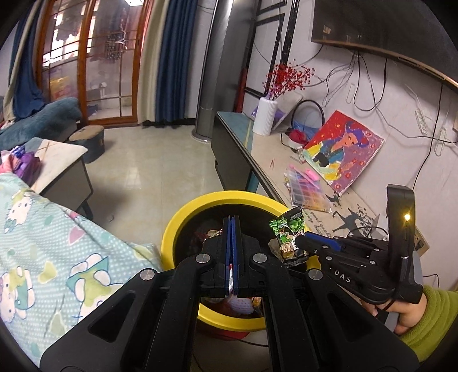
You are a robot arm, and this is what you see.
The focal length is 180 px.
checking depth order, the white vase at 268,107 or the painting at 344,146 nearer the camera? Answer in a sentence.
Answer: Of the white vase at 268,107 and the painting at 344,146, the lower depth value goes to the painting.
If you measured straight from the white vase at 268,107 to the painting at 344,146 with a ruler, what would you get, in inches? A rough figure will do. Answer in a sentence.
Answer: The distance of the white vase at 268,107 from the painting at 344,146 is about 16 in.
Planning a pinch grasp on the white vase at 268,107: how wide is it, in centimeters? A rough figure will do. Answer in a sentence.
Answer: In reality, the white vase at 268,107 is 10 cm wide.
